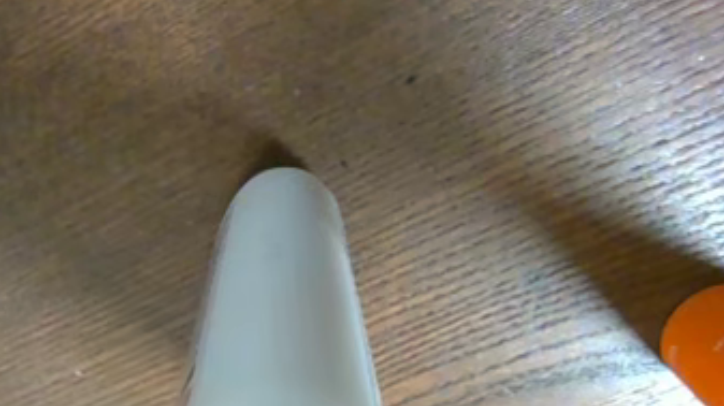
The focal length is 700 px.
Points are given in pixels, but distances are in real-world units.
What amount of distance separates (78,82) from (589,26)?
0.105m

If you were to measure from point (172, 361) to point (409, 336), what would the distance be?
0.058 meters

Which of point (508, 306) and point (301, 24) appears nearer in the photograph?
point (301, 24)

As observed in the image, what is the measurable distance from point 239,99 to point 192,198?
0.024 metres

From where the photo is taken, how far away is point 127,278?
156 millimetres

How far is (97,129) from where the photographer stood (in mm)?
145

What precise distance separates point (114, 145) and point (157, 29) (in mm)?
26

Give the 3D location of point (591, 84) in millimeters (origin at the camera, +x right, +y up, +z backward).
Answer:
(46, 24, -157)

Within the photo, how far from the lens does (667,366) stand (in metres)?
0.183

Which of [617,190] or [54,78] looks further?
[617,190]

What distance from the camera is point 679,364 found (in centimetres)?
17.4

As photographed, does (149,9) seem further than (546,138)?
No

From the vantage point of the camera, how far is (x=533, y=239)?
0.167m

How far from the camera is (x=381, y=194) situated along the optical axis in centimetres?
15.8

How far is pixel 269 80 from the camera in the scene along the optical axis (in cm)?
14.7

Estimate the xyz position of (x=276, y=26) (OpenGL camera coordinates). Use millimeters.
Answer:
(-18, 35, -143)

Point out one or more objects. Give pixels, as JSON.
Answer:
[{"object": "white bottle", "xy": [280, 355]}]

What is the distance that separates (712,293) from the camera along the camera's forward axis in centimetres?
17.5
